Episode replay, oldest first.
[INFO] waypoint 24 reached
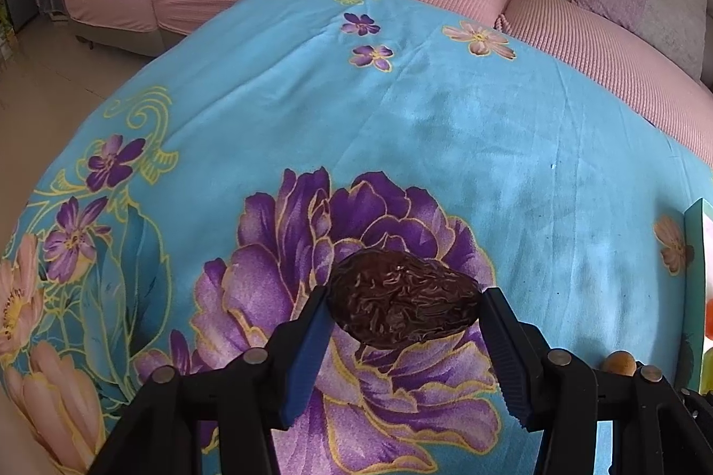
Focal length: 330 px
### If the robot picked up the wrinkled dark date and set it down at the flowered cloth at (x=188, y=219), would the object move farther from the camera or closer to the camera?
Farther.

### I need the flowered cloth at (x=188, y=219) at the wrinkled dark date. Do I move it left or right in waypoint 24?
Right.

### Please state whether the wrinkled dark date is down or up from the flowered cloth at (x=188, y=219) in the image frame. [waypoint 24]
Down.

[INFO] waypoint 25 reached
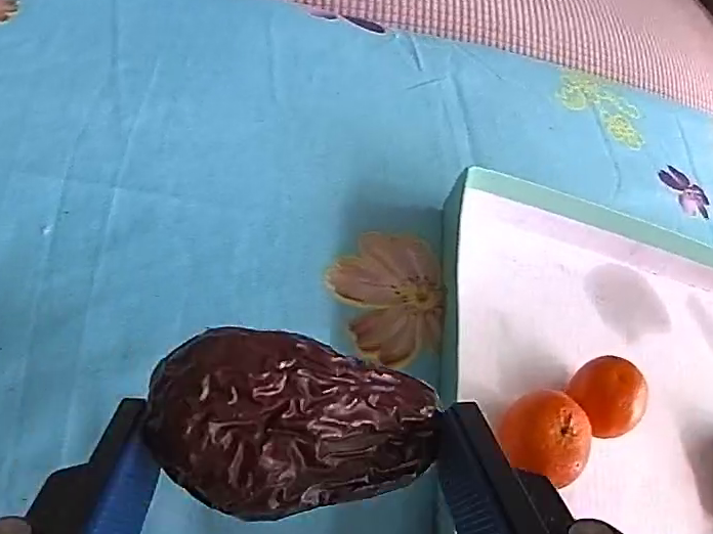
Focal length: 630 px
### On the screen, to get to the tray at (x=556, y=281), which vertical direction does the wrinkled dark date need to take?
Up.

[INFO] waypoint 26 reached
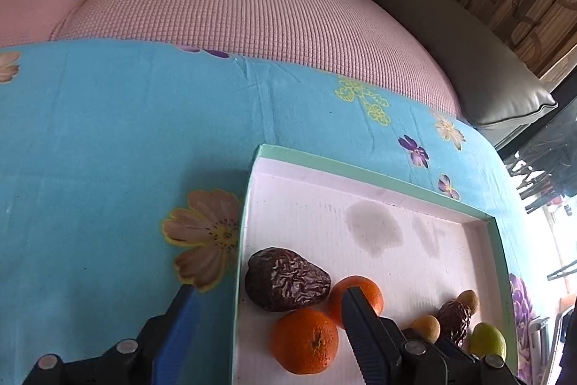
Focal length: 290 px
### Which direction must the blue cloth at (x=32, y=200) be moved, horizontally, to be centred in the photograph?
Right.

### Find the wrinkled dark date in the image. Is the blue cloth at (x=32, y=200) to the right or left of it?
Left.

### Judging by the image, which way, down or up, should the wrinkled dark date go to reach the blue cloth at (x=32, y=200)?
Up.

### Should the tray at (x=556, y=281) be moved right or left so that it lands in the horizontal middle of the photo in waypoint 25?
Left.

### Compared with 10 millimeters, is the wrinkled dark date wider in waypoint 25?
Yes.

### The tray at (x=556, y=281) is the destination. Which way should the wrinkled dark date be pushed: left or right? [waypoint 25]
Right.

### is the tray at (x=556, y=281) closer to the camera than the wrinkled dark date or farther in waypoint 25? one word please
Farther.

